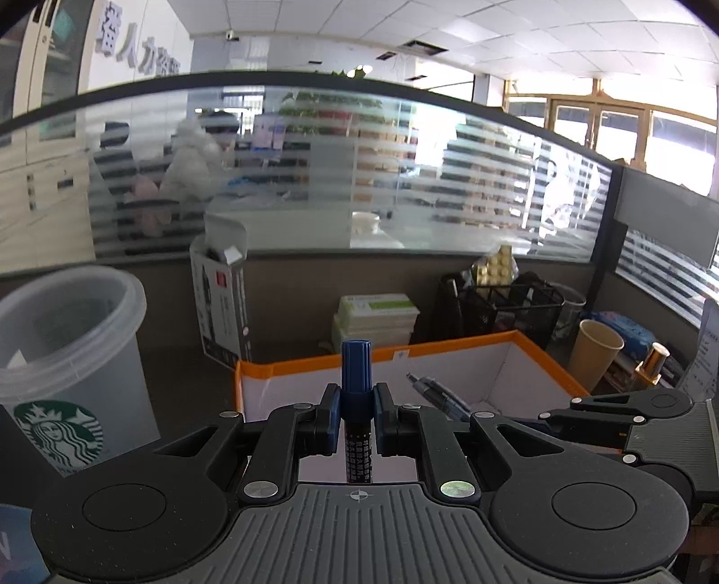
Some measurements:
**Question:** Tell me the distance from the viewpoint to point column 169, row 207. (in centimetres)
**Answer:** Roughly 33.2 cm.

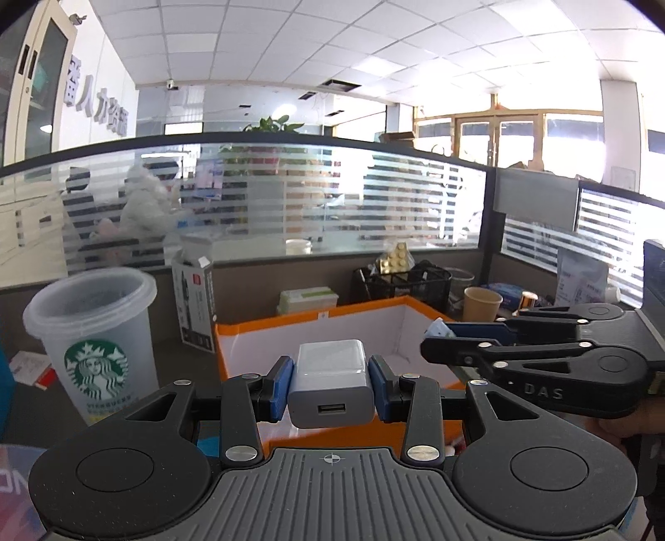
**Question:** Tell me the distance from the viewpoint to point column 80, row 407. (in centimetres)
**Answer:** Roughly 23.1 cm.

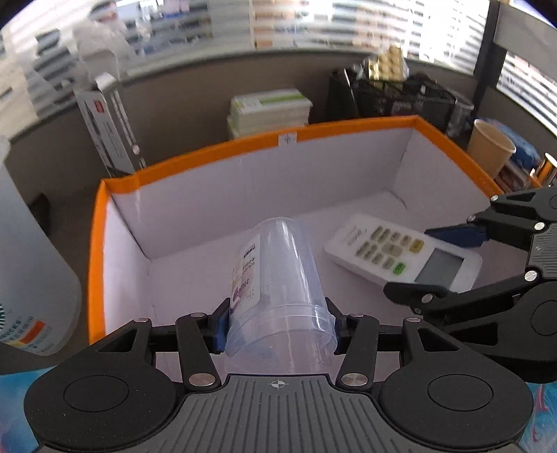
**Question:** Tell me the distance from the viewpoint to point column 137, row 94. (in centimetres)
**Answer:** Roughly 24.6 cm.

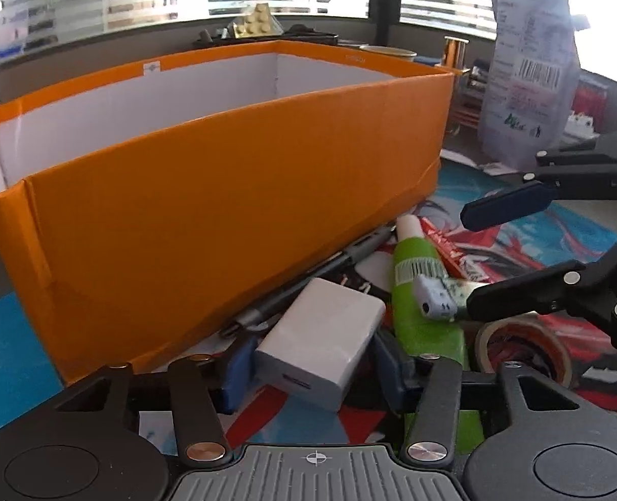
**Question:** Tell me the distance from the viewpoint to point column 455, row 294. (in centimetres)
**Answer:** Roughly 17.0 cm.

